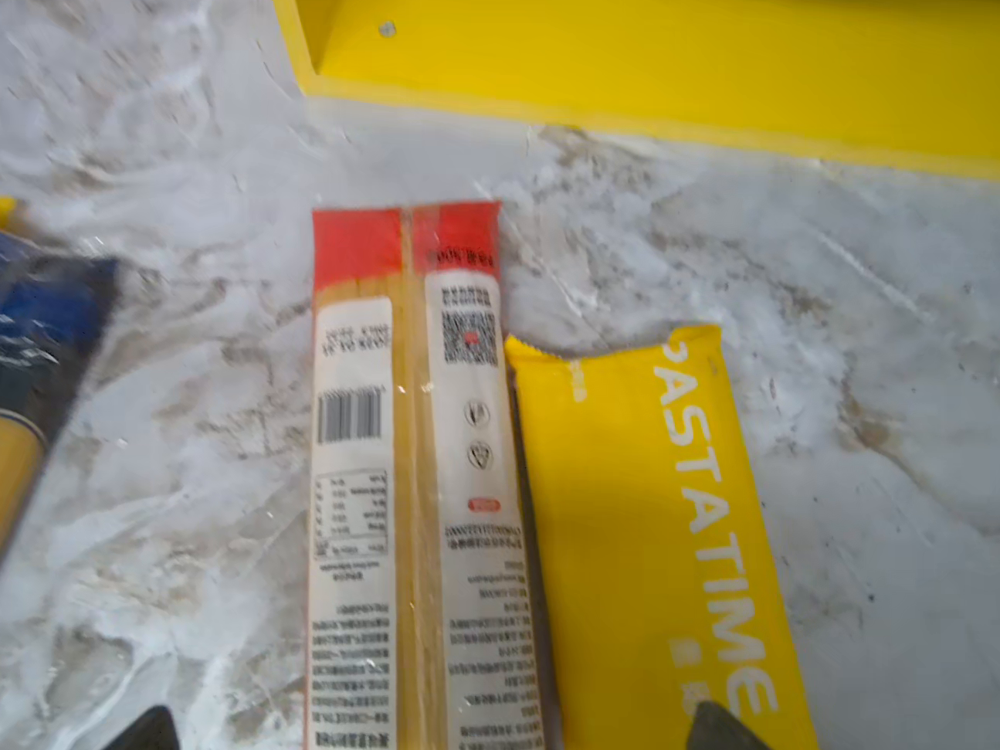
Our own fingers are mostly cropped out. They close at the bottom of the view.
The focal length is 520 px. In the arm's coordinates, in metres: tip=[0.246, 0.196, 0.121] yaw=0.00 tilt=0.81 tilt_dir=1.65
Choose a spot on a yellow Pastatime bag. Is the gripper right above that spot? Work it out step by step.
Yellow Pastatime bag: pixel (660, 554)
Where the gripper would land: (448, 689)
Error right in the image ≈ 0.074 m
Error up in the image ≈ 0.040 m
Image right, in the arm's axes = (cos(yaw), sin(yaw)) = (cos(0.00), sin(0.00)) = (1.000, 0.000)
Image up, in the arm's axes = (-sin(yaw), cos(yaw)) = (0.000, 1.000)
Move = error right · image right + error up · image up = 0.074 · (1.000, 0.000) + 0.040 · (0.000, 1.000) = (0.074, 0.040) m
New position = tip + move = (0.246, 0.196) + (0.074, 0.040) = (0.320, 0.236) m
Length of the move = √(0.074² + 0.040²) = 0.084 m
Lined up (within 0.02 m)? 0.084 ≥ 0.02, so no
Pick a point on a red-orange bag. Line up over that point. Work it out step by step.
Red-orange bag: pixel (404, 498)
Where the gripper would land: (448, 689)
Error right in the image ≈ -0.016 m
Error up in the image ≈ 0.060 m
Image right, in the arm's axes = (cos(yaw), sin(yaw)) = (cos(0.00), sin(0.00)) = (1.000, 0.000)
Image up, in the arm's axes = (-sin(yaw), cos(yaw)) = (0.000, 1.000)
Move = error right · image right + error up · image up = -0.016 · (1.000, 0.000) + 0.060 · (0.000, 1.000) = (-0.016, 0.060) m
New position = tip + move = (0.246, 0.196) + (-0.016, 0.060) = (0.230, 0.256) m
Length of the move = √((-0.016)² + 0.060²) = 0.062 m
Lined up to begin with (within 0.02 m)? 0.062 ≥ 0.02, so no
